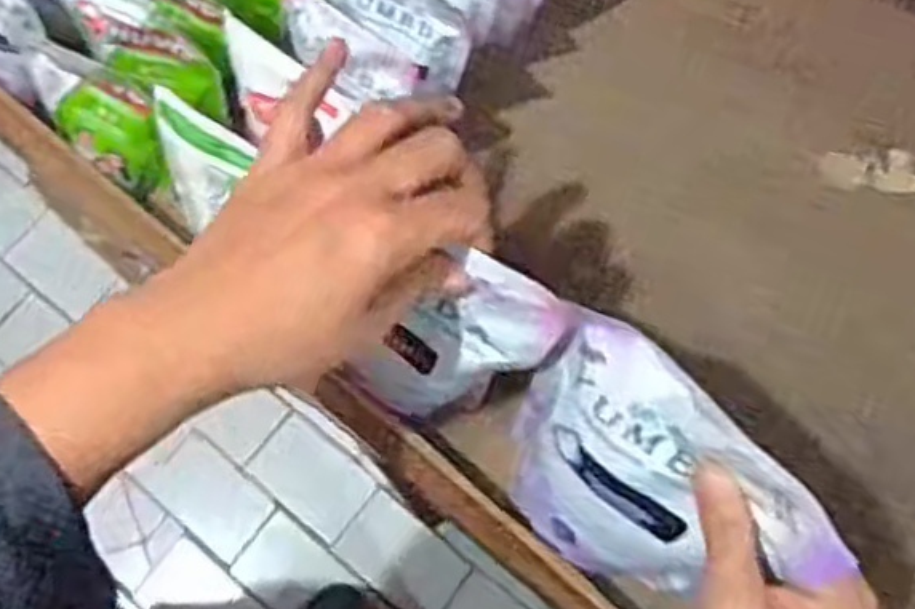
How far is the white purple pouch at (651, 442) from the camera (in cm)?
45.6
